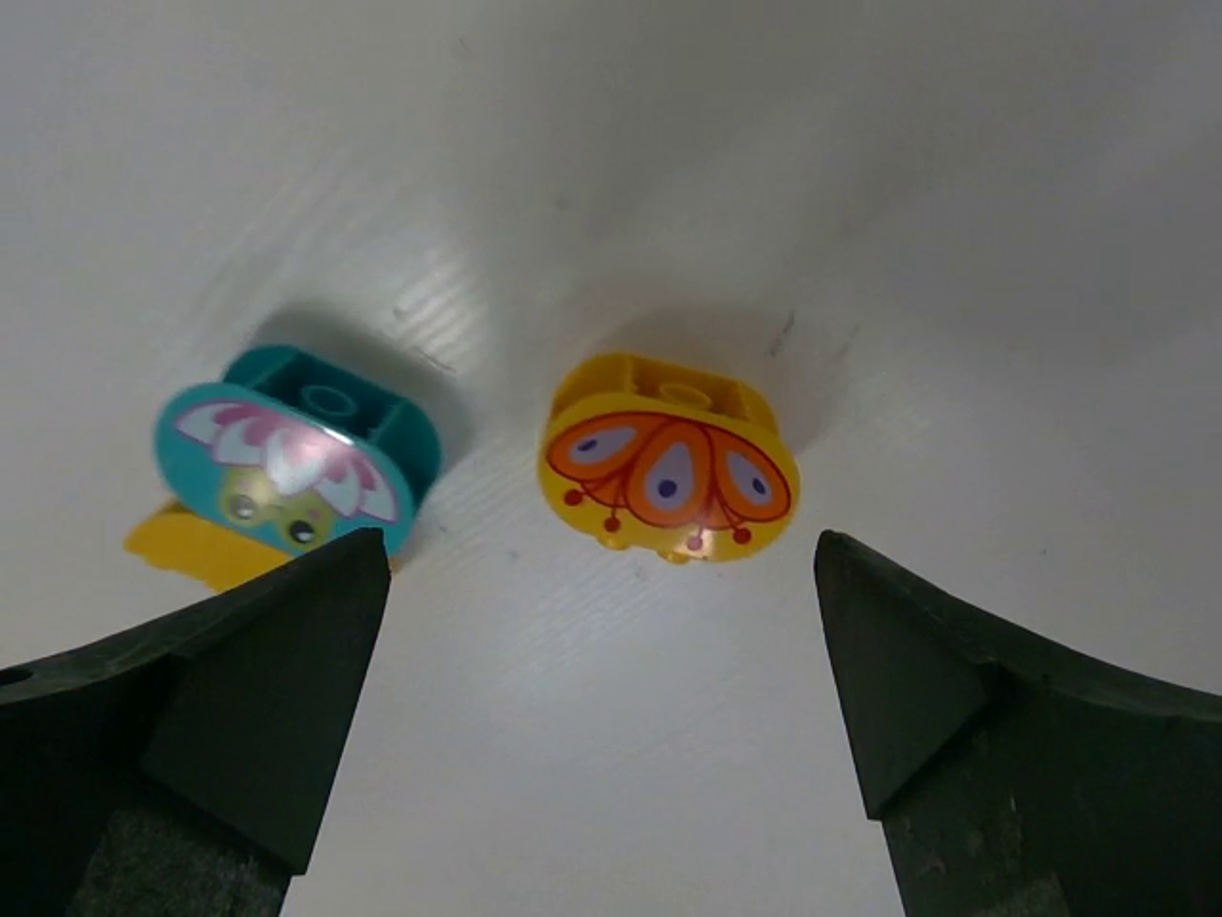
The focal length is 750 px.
(1) Getting the teal round-topped plastic brick at column 294, row 453 to the yellow round-topped plastic brick at column 663, row 457 means moving it which way on screen, right or left?
Solution: right
(2) Is the 46 mm opening of the gripper wide enough for the teal round-topped plastic brick at column 294, row 453?
Solution: no
(3) Would you say the yellow round-topped plastic brick at column 663, row 457 is wider than 40 mm?
Solution: yes
